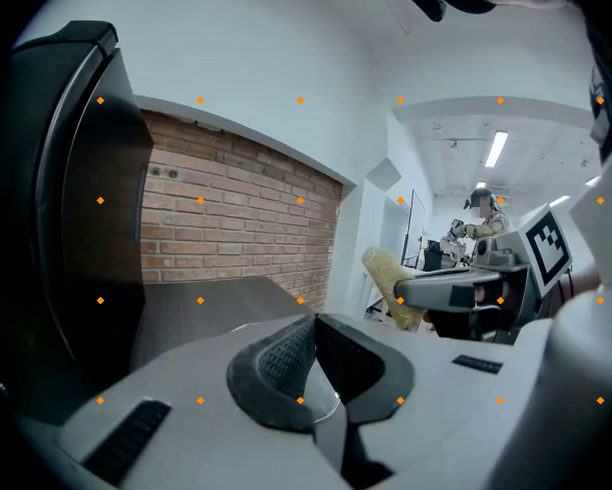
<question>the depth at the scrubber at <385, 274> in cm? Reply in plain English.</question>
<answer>The picture puts the scrubber at <385, 274> at a depth of 15.2 centimetres.</answer>
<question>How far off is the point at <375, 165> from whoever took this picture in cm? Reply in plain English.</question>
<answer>From where the picture was taken, the point at <375, 165> is about 95.1 centimetres away.</answer>
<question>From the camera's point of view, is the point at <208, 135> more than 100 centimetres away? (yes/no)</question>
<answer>No</answer>
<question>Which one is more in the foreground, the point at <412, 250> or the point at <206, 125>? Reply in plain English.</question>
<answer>Looking at the point at <412, 250> and the point at <206, 125>, what sits nearer the lens is the point at <206, 125>.</answer>
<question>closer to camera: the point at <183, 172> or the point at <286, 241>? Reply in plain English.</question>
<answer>Of the point at <286, 241> and the point at <183, 172>, the one nearer the lens is the point at <183, 172>.</answer>
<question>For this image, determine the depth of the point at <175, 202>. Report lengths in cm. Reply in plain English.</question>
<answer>In this image, the depth of the point at <175, 202> is roughly 50.7 centimetres.</answer>
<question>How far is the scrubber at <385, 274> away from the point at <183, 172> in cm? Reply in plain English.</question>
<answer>In the real scene, the scrubber at <385, 274> and the point at <183, 172> are separated by 75.4 centimetres, point to point.</answer>
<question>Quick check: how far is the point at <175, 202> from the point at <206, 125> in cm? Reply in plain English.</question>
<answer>The distance from the point at <175, 202> to the point at <206, 125> is 35.0 centimetres.</answer>
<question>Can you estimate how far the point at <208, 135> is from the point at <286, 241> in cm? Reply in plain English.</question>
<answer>As the crow flies, the point at <286, 241> to the point at <208, 135> is 67.0 centimetres.</answer>
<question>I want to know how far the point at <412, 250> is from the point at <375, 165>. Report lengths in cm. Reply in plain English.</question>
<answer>The actual distance between the point at <412, 250> and the point at <375, 165> is close to 159.3 centimetres.</answer>
